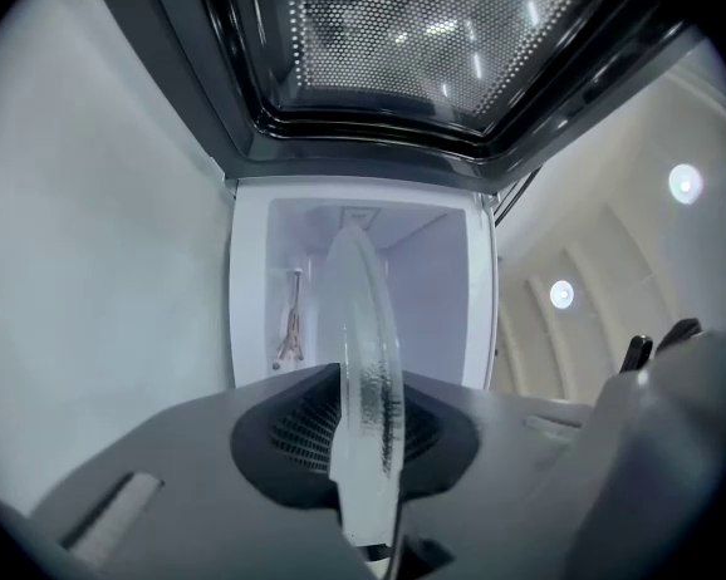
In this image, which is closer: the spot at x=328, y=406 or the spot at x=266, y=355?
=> the spot at x=328, y=406
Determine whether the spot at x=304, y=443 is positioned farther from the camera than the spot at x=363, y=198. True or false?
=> false
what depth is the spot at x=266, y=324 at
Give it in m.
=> around 0.141 m
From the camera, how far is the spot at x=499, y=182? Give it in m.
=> around 0.119 m
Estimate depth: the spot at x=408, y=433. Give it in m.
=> around 0.079 m
